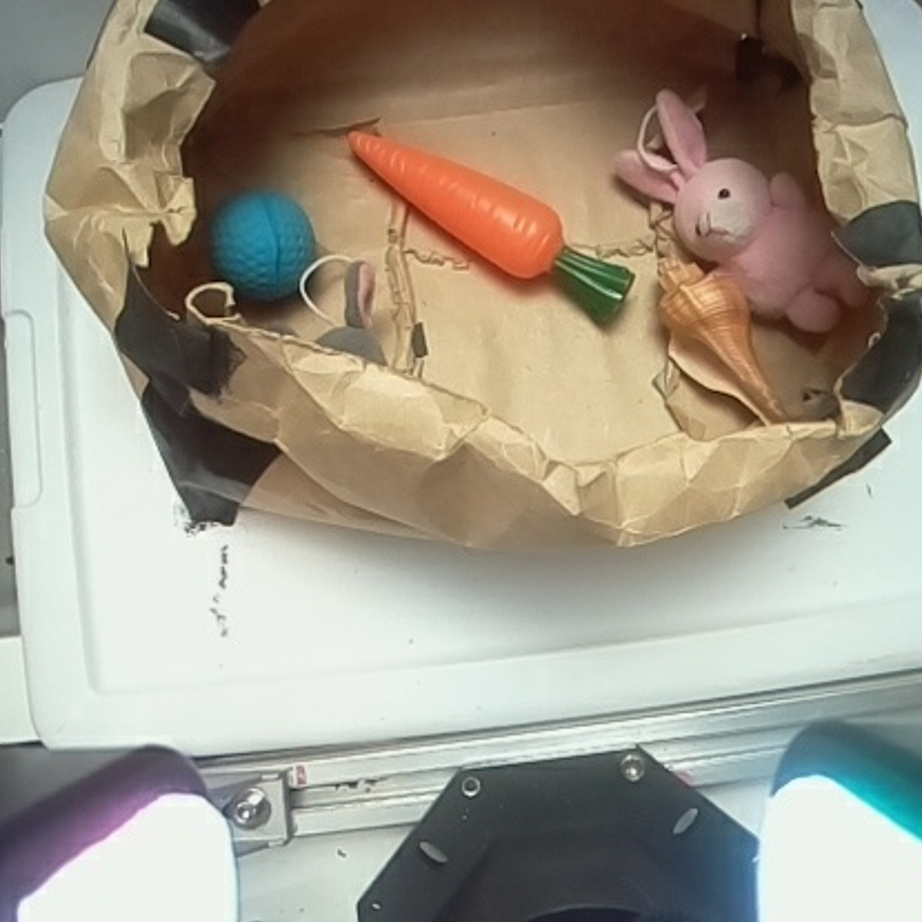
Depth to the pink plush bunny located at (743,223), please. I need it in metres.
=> Approximately 0.263 metres
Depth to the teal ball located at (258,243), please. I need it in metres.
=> Approximately 0.266 metres
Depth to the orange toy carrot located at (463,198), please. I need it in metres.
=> Approximately 0.284 metres
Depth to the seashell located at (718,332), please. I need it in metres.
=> Approximately 0.266 metres
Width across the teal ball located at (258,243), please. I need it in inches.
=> Approximately 1.5 inches
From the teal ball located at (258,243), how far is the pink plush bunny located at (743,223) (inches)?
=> Approximately 7.0 inches
